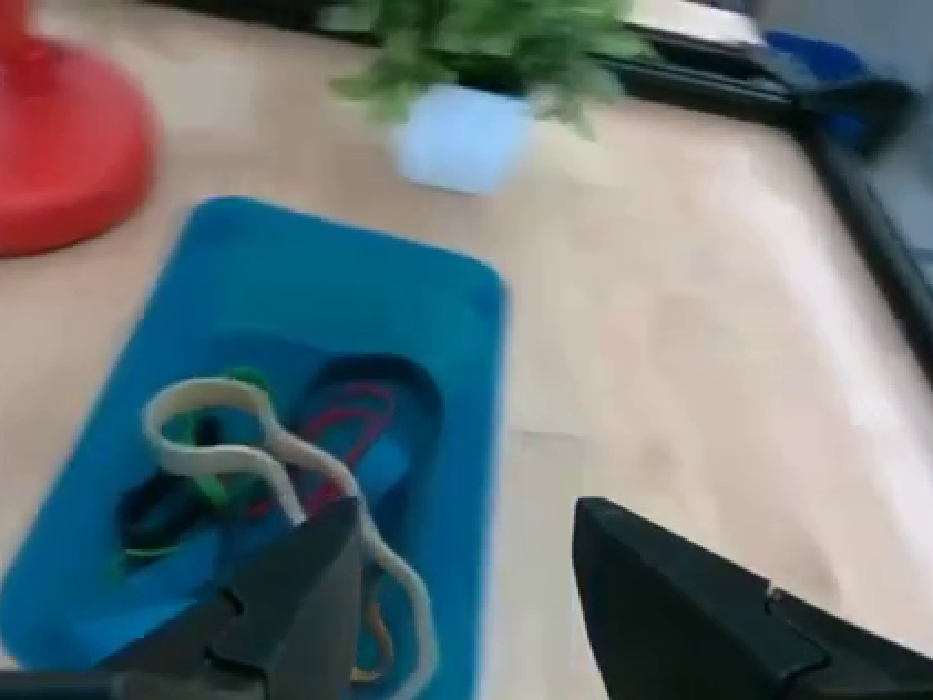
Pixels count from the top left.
The off-center distance of the small potted plant from the gripper centerline is 3.1 centimeters right.
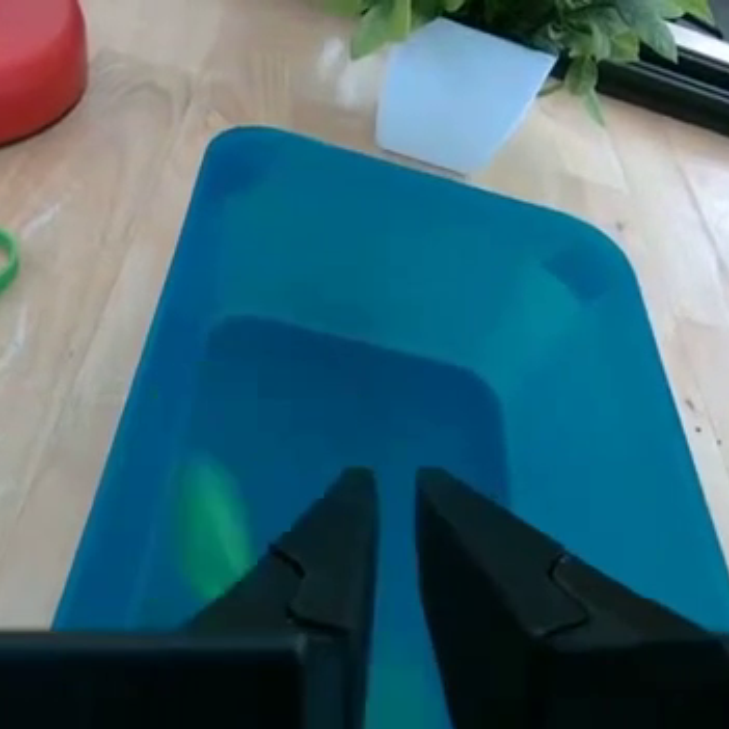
The off-center distance of the small potted plant from the gripper centerline is 4.9 centimeters right.
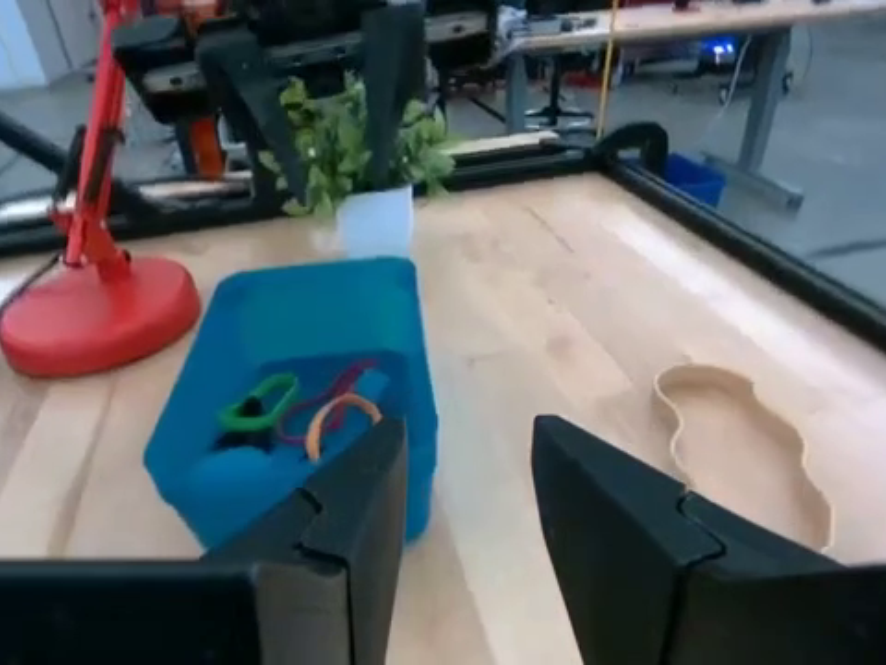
The off-center distance of the small potted plant from the gripper centerline is 4.0 centimeters left.
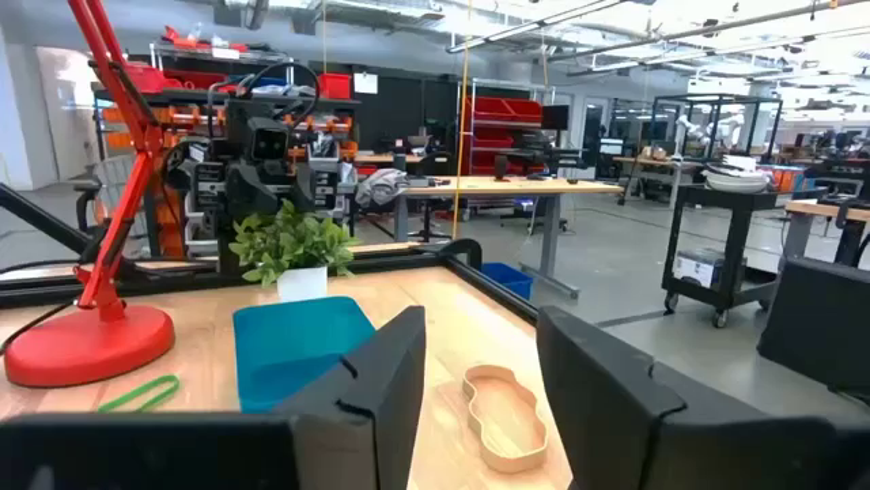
The off-center distance of the teal-blue bin seen at column 294, row 335 from the gripper centerline is 17.0 centimeters left.
